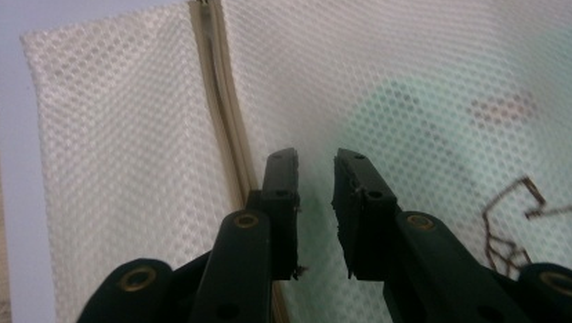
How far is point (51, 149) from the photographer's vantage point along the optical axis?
5.09 inches

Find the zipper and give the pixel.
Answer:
(224, 100)

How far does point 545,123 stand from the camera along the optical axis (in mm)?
134

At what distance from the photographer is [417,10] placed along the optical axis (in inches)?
5.97

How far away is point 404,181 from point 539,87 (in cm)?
7.9

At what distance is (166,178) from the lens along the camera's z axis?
0.129 meters

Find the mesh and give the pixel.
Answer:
[111, 134]

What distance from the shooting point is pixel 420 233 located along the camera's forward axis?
0.206 ft

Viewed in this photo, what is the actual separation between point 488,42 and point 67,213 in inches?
8.13

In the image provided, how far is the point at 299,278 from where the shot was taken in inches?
4.63

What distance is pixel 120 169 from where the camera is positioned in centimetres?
13.0

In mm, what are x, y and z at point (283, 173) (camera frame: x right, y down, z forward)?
(-1, 3, 87)

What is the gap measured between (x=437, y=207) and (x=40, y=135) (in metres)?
0.175

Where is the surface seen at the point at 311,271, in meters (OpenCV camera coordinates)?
(0.010, 0.042, 0.115)

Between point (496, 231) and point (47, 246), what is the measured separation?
0.187 m

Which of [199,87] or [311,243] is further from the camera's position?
[199,87]

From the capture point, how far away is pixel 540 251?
0.122 m

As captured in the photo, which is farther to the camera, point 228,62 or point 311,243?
point 228,62
